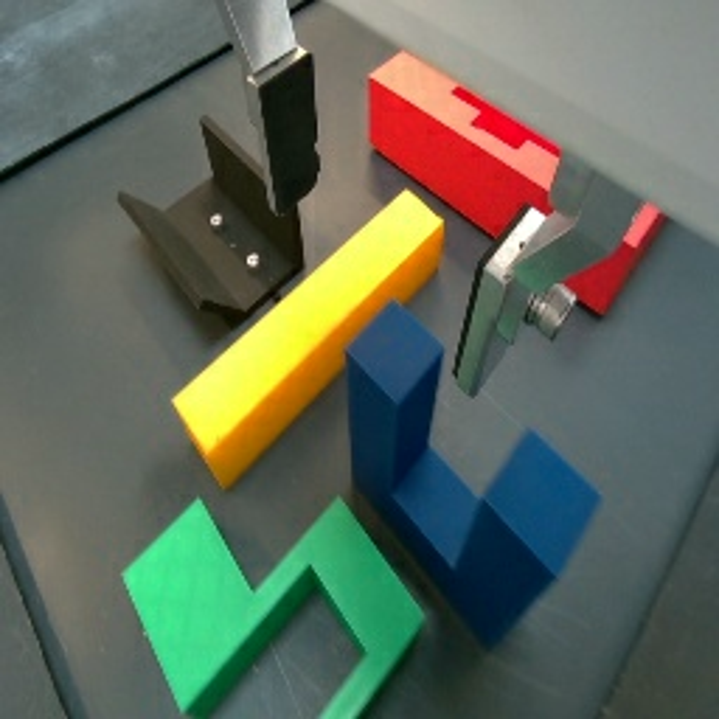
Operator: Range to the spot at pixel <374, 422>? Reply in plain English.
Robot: That's 19.6 cm.
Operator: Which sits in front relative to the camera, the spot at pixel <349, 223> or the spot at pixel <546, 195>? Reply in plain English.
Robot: It's the spot at pixel <546, 195>.
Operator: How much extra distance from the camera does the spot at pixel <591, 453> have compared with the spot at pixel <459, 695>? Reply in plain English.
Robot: Approximately 5.4 cm.
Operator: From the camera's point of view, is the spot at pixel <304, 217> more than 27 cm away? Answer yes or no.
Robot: yes
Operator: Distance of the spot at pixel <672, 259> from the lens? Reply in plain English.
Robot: Roughly 33.7 cm from the viewpoint.
